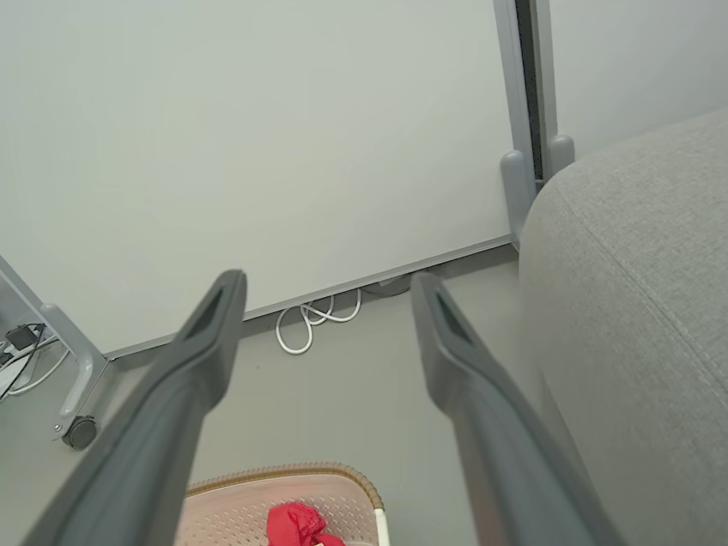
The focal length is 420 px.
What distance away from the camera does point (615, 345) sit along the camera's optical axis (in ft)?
0.993

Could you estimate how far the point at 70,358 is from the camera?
3.594 ft

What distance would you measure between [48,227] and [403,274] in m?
0.681

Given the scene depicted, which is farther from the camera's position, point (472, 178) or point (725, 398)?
point (472, 178)

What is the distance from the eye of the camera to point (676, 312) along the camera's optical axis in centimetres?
26.8

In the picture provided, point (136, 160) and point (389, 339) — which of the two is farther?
point (389, 339)

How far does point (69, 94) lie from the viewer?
60.0 cm

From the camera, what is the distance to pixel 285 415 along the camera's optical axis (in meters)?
0.733

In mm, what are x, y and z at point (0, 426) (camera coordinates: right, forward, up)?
(-906, 954, -385)

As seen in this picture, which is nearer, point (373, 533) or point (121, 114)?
point (373, 533)

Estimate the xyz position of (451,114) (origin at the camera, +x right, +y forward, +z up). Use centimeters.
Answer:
(13.8, 67.4, 25.4)

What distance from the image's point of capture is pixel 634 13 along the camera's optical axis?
0.608m

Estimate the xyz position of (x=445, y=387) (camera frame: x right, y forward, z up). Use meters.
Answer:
(0.015, 0.082, -0.022)

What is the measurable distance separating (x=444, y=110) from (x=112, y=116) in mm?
530

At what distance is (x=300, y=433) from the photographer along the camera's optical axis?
696 millimetres

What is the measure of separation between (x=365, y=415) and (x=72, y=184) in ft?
2.102

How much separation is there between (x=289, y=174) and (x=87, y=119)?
1.092 ft

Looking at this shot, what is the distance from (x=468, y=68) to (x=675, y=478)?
1.902ft

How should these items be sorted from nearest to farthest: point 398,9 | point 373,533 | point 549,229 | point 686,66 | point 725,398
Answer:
1. point 725,398
2. point 549,229
3. point 373,533
4. point 398,9
5. point 686,66

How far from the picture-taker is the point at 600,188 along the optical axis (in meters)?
0.384

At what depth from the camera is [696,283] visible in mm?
269

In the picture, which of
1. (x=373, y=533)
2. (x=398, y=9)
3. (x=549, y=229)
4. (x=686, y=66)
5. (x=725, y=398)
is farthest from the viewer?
(x=686, y=66)

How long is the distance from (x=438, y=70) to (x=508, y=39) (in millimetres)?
109
